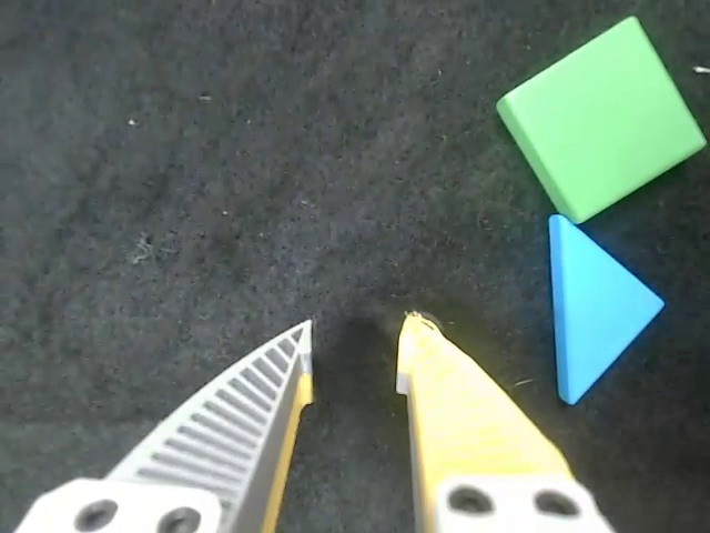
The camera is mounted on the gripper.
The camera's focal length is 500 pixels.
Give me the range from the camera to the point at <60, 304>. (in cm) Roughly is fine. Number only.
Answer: 14
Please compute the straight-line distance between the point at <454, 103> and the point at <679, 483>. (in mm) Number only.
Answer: 117
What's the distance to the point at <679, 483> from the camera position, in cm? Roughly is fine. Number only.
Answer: 13
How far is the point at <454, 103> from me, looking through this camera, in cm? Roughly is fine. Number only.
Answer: 13
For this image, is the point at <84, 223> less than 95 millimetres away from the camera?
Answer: no
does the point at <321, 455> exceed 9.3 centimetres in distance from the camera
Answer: yes
